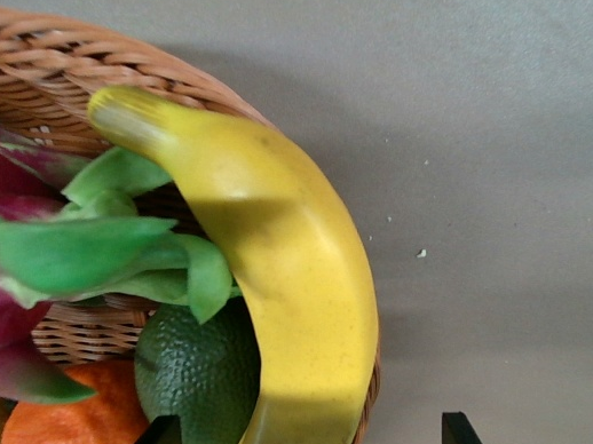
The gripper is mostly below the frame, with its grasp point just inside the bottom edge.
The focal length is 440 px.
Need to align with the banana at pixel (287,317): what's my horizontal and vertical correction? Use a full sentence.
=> Pointing the fingers straight at the banana calls for a shift of 0.5 cm to the left and 4.8 cm up.
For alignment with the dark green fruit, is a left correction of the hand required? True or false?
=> True
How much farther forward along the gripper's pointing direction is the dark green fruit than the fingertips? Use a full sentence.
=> The forward offset of the dark green fruit from the gripper's fingertips along the gripper's axis is 1.3 cm.
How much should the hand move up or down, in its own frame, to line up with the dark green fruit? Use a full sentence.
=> In gripper coordinates, the vertical delta from the gripper's pointing axis to the dark green fruit is 1.3 cm up.
